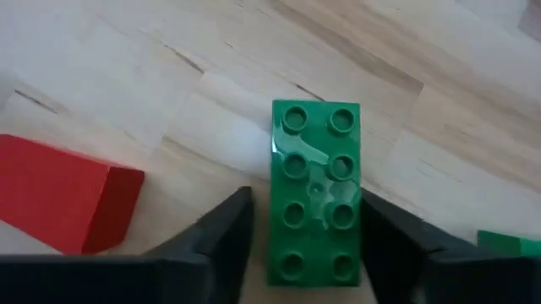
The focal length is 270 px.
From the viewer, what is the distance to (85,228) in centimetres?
8.1

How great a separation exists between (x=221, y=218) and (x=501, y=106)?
12.7 centimetres

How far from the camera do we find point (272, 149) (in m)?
0.088

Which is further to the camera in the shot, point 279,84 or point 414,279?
point 279,84

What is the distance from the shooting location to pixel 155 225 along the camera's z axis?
0.104 metres

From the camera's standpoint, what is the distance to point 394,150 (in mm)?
113

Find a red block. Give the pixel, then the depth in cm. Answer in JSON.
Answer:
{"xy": [63, 196], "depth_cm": 7.9}

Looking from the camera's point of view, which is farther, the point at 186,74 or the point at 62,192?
the point at 186,74

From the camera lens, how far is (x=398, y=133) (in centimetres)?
11.4

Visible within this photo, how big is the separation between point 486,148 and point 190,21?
13.6 cm

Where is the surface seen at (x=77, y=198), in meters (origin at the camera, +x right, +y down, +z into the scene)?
(-0.059, 0.014, 0.081)

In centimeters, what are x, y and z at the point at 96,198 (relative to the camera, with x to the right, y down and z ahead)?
(-5.4, 1.4, 8.3)

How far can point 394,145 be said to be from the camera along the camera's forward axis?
113 millimetres

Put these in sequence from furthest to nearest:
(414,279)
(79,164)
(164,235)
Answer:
(164,235), (79,164), (414,279)

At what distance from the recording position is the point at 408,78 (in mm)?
117

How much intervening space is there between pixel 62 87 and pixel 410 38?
14.6cm

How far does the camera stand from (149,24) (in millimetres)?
112

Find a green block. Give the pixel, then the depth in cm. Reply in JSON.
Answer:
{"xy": [315, 187], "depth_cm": 8.7}

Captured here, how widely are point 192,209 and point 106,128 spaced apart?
4.7 cm
